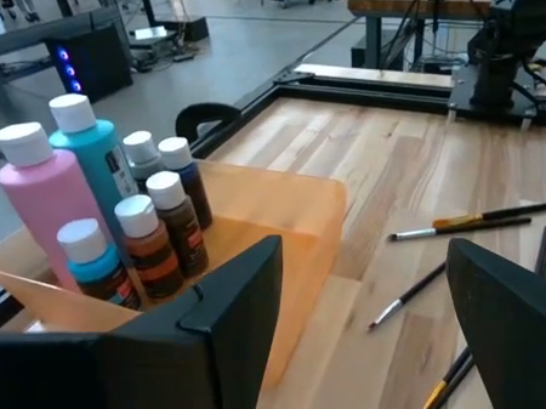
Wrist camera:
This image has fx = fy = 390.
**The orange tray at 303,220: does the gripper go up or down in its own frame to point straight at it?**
Move the gripper down.

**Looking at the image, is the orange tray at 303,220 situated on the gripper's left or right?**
Hmm, left.

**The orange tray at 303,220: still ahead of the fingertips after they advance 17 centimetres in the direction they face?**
Yes

